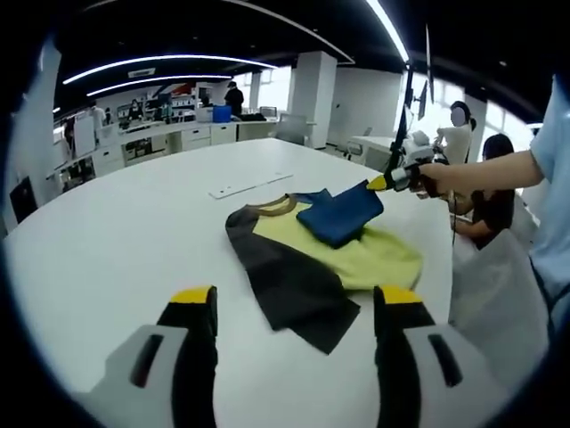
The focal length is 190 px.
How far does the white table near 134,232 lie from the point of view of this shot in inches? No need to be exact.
12 in
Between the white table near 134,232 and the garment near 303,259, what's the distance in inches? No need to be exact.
14 in
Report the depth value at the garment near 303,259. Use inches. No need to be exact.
11 in
